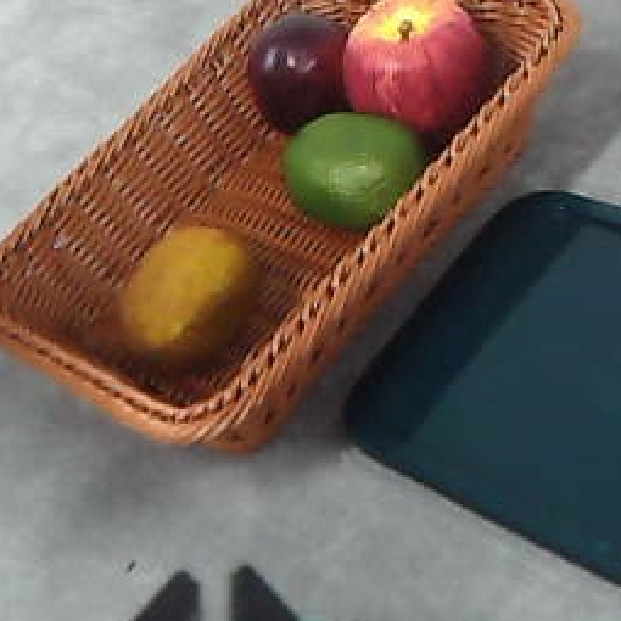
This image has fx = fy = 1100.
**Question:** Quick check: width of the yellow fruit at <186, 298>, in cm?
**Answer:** 5.5

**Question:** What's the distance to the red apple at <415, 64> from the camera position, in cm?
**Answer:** 50.9

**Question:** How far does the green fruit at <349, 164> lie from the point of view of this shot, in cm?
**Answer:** 50.0

